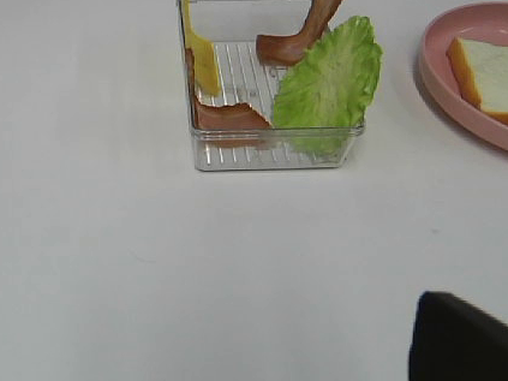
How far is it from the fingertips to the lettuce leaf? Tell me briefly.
Distance from the claw tips to the lettuce leaf is estimated at 412 millimetres.
